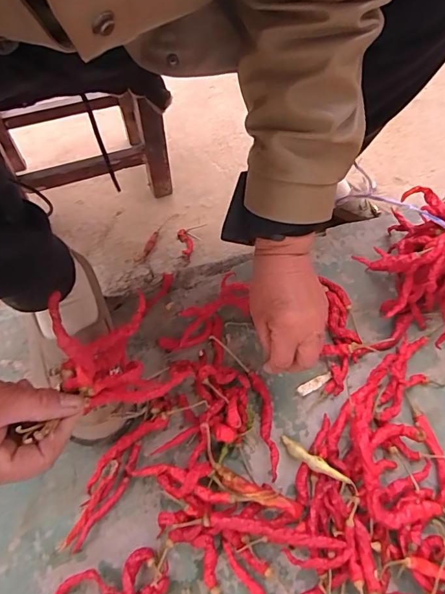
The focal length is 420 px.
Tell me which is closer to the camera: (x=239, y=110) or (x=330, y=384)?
(x=330, y=384)

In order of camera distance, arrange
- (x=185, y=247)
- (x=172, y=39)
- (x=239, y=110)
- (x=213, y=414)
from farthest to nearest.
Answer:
1. (x=239, y=110)
2. (x=185, y=247)
3. (x=213, y=414)
4. (x=172, y=39)

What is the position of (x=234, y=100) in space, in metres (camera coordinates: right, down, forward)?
(0.024, -0.387, 0.804)

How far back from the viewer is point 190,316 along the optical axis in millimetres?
474

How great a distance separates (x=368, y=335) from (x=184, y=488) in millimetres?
246

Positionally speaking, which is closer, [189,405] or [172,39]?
[172,39]

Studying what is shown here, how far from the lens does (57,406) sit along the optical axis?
0.291m

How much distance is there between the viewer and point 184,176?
76.1 centimetres

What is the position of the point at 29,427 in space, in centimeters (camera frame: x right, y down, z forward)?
(-12.3, 8.3, 28.9)

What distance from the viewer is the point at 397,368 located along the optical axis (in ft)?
1.402

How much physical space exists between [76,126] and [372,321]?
2.146ft

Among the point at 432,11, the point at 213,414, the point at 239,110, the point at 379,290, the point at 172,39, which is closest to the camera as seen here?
the point at 432,11

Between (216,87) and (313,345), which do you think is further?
(216,87)

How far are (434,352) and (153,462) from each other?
12.43 inches

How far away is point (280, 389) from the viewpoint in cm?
44.4

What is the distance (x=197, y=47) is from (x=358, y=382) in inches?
14.23

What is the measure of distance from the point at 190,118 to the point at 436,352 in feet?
2.076

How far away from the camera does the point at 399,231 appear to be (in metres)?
0.524

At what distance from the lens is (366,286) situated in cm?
49.5

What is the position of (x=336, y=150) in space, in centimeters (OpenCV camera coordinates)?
(9.3, -12.0, 33.0)

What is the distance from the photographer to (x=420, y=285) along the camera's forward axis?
428mm

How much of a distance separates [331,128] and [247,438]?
11.66 inches

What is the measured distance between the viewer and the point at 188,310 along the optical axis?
1.536ft
